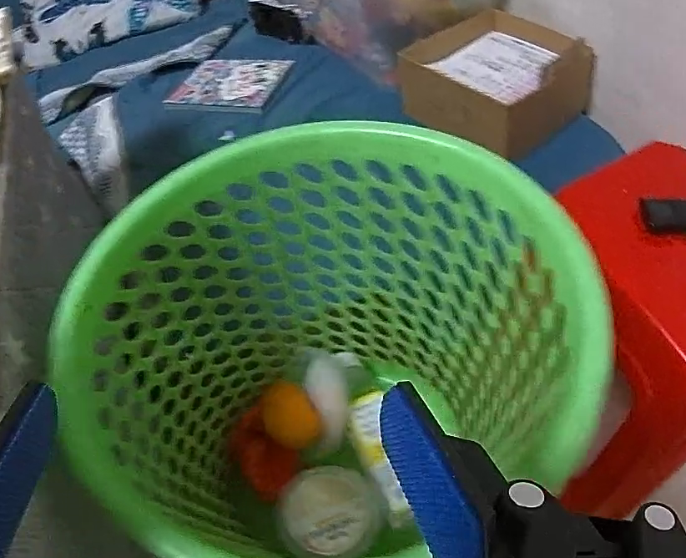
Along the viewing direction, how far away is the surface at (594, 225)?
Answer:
Estimated at 474 mm.
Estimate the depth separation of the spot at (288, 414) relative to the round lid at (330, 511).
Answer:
by 63 mm
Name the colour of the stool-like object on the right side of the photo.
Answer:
Red
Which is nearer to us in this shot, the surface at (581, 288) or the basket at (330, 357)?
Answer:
The surface at (581, 288), by the look of it.
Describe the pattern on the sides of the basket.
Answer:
The sides are covered in rows of small oval holes.
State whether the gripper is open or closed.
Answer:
Open
